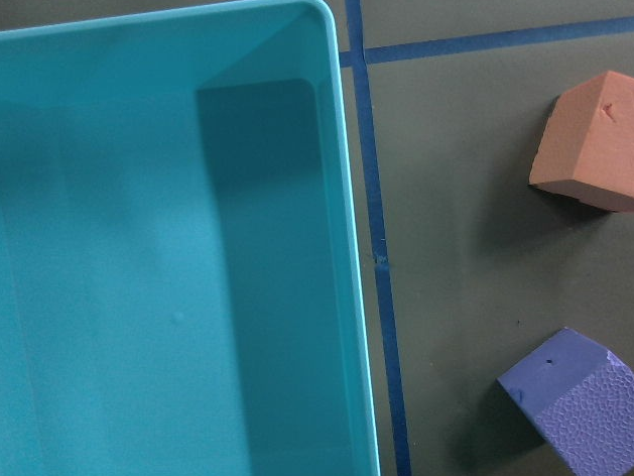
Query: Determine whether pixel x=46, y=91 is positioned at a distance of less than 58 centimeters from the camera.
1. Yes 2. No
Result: 1. Yes
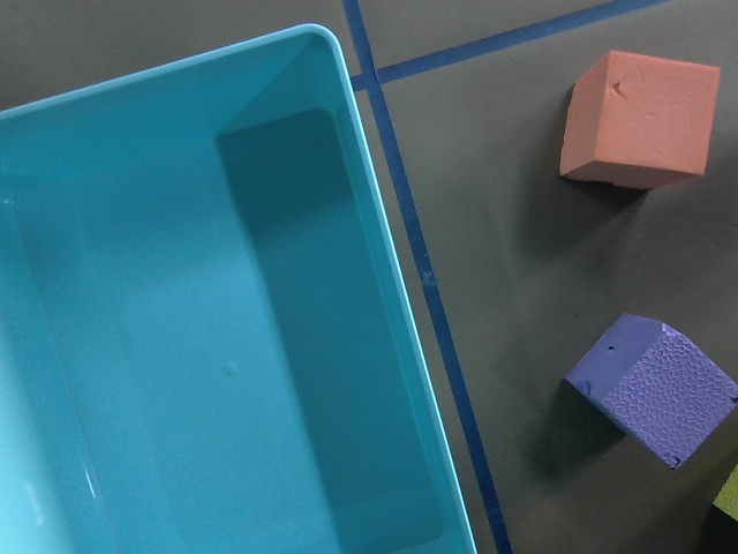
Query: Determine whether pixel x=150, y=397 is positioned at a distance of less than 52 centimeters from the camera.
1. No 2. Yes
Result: 2. Yes
